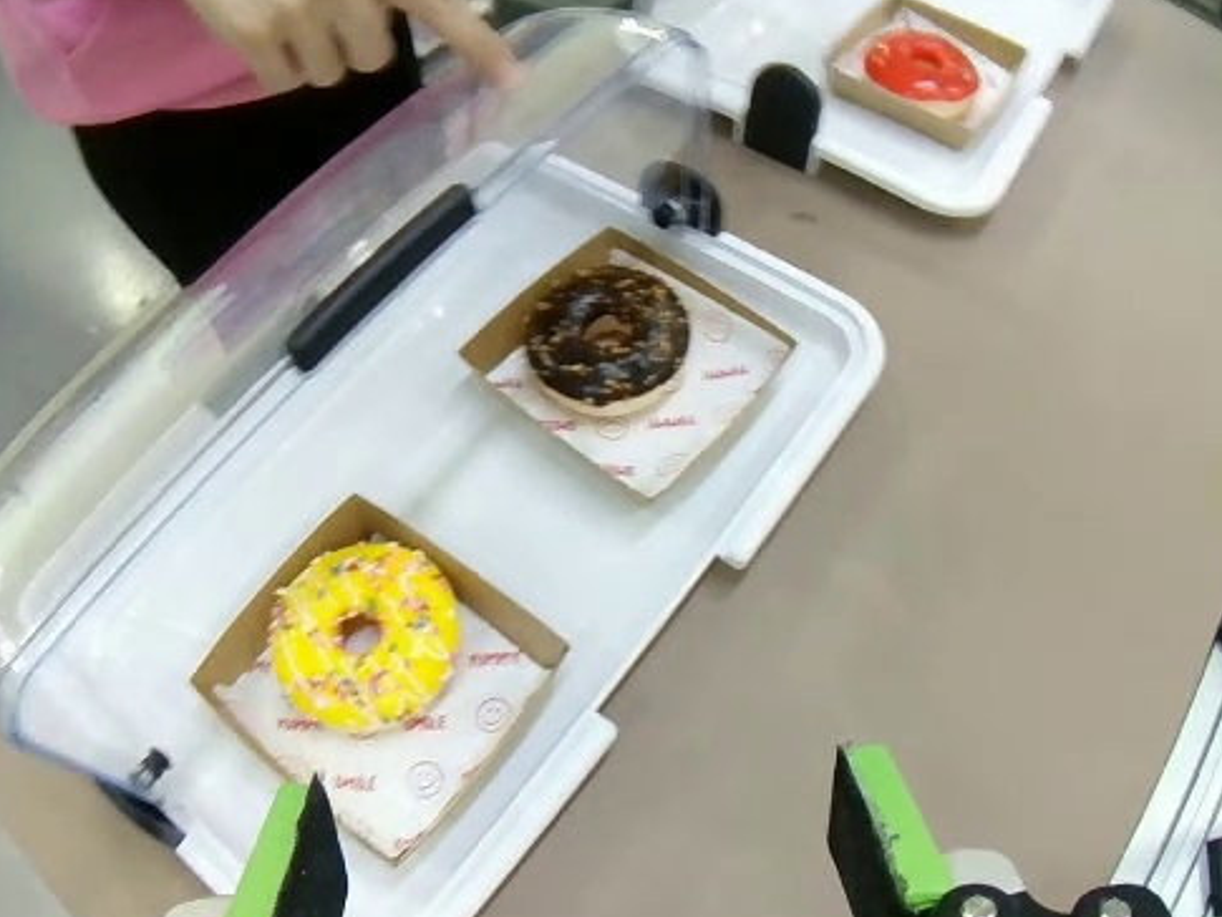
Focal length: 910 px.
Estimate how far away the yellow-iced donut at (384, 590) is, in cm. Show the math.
True span ≈ 9.2 cm
Opposite edges: (270, 637), (457, 637)
Span in the image = 457 − 270 = 187 px
Distance = focal length × true span ÷ span in the image = 910 × 9.2 ÷ 187 = 44.8 cm
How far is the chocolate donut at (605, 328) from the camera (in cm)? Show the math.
True span ≈ 8.9 cm
Opposite edges: (527, 340), (689, 340)
Span in the image = 689 − 527 = 162 px
Distance = focal length × true span ÷ span in the image = 910 × 8.9 ÷ 162 = 50.0 cm
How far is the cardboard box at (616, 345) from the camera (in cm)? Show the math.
True span ≈ 14.2 cm
Opposite edges: (533, 285), (733, 430)
Span in the image = √((733 − 533)² + (430 − 285)²) = 247 px
Distance = focal length × true span ÷ span in the image = 910 × 14.2 ÷ 247 = 52.3 cm
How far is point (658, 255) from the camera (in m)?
0.523
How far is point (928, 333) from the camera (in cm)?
52.2
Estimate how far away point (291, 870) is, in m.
0.119
